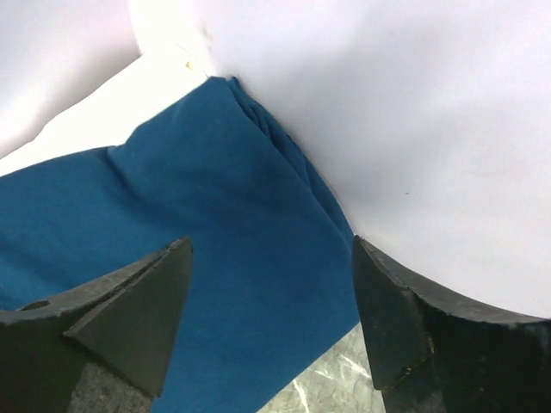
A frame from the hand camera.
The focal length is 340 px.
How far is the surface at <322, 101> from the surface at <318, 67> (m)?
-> 0.023 meters.
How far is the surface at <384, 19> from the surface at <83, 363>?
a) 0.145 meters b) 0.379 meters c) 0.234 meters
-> a
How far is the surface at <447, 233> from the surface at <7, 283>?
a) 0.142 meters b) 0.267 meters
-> b
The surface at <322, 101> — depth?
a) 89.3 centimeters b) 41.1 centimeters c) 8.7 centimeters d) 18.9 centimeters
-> d
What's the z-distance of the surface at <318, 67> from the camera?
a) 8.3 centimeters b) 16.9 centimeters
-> b
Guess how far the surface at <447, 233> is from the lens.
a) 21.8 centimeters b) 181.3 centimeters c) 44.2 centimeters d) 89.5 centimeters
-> a
